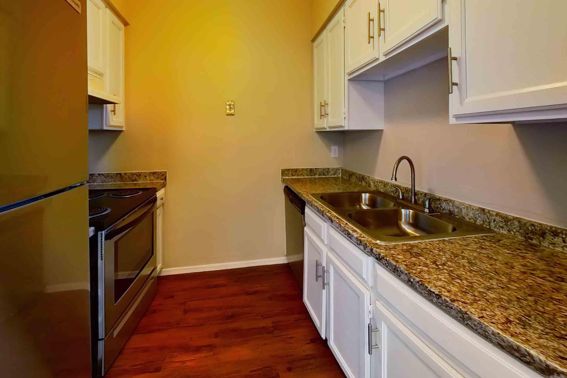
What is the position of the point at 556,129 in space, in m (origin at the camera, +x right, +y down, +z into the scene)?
(0.98, -0.21, 1.03)

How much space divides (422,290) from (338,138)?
7.88ft

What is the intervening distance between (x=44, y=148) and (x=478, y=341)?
1.12 meters

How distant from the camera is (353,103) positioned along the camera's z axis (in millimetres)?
2172

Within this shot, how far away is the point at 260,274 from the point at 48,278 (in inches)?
87.1

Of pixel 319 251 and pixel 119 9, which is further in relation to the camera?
pixel 119 9

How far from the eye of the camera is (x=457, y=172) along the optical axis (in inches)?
58.0

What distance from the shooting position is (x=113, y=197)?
2092mm

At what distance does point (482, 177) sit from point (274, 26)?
2.40 meters

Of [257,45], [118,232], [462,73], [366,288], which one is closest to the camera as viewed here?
[462,73]

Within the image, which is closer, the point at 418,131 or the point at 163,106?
the point at 418,131

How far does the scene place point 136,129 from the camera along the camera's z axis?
2666 mm

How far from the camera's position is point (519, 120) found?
819 millimetres

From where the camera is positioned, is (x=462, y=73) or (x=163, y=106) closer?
(x=462, y=73)

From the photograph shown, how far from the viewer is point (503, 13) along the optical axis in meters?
0.82

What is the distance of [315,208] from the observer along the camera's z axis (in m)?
1.80

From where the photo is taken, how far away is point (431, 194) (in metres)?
1.67

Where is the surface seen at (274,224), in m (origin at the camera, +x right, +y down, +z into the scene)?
(-0.09, 0.37, 3.03)

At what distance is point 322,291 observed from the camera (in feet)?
5.59

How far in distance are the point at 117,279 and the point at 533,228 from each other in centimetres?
201

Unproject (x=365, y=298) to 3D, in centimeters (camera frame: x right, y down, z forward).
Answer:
(33, 44, 115)

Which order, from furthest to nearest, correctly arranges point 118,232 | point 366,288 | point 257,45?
point 257,45 > point 118,232 > point 366,288

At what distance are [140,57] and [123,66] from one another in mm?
182
